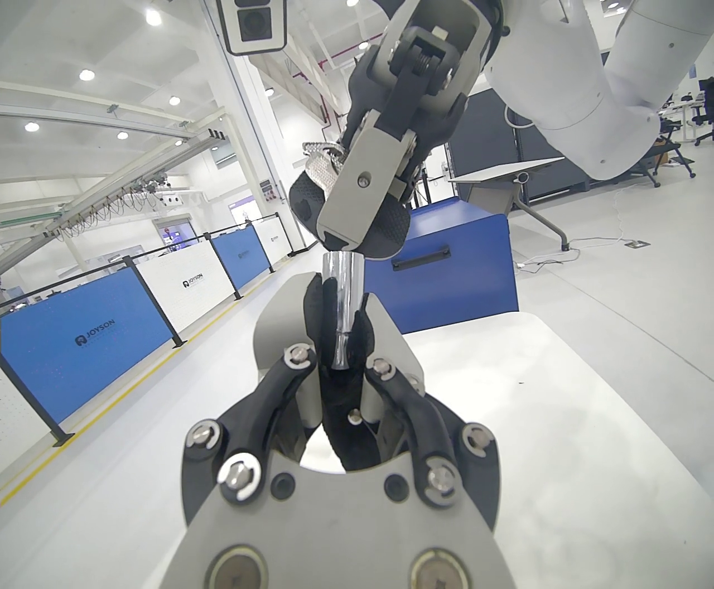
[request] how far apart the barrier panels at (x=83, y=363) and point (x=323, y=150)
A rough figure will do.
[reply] 332 centimeters
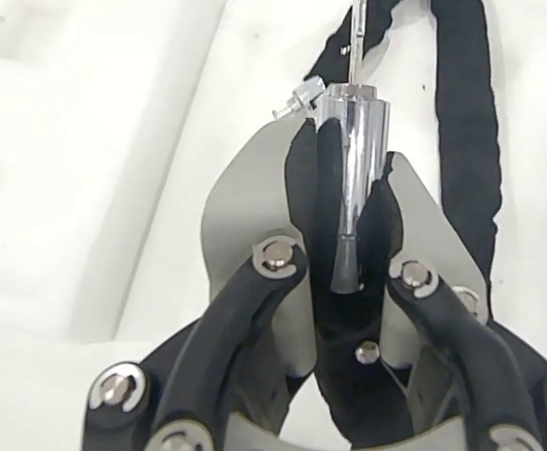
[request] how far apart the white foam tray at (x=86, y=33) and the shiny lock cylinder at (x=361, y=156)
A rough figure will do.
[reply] 22 centimeters
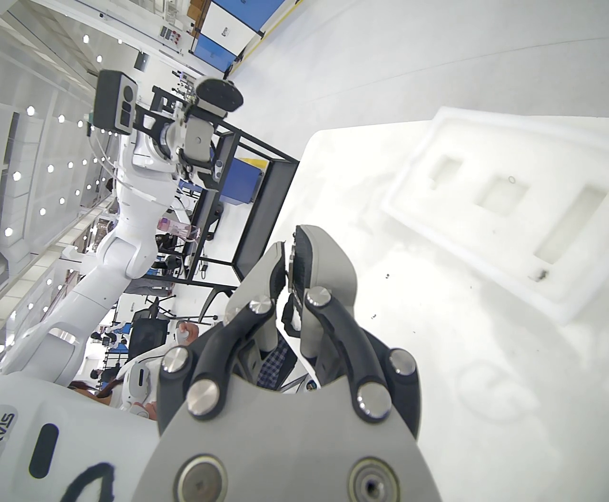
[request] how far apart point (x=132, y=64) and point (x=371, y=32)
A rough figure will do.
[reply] 616 centimeters
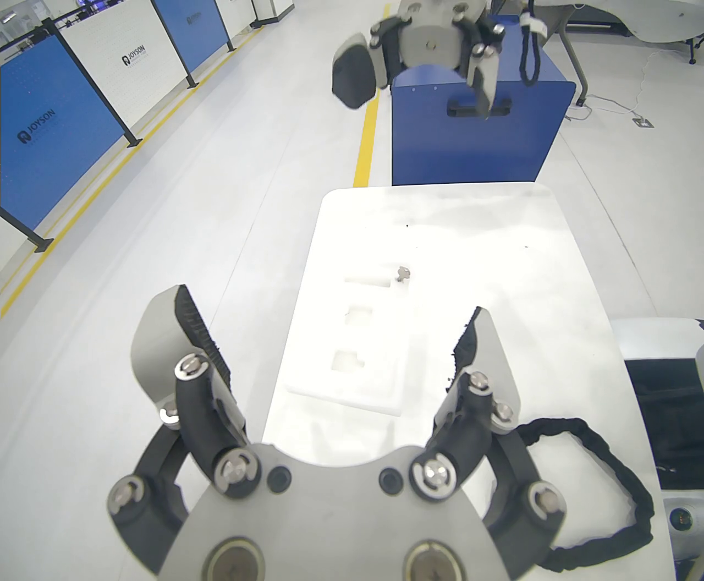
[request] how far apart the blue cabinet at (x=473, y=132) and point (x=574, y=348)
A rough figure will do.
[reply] 55 centimeters
